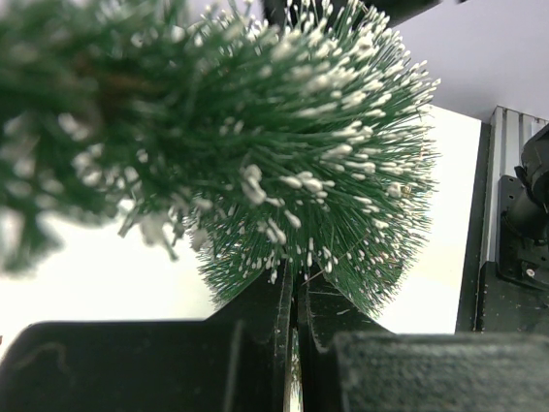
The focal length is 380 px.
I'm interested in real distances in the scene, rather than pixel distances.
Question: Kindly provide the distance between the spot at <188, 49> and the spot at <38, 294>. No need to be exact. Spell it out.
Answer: forty-two centimetres

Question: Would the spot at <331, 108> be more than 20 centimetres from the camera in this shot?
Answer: no

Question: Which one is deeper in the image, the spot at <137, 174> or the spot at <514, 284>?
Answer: the spot at <514, 284>

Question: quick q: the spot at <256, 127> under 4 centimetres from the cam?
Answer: no

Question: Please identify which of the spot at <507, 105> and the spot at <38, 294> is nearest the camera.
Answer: the spot at <38, 294>

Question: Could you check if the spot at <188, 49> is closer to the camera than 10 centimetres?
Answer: yes

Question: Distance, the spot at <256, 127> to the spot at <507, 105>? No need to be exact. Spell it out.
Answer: seventy-eight centimetres

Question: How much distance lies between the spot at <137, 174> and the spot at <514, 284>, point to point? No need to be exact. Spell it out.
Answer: fifty centimetres

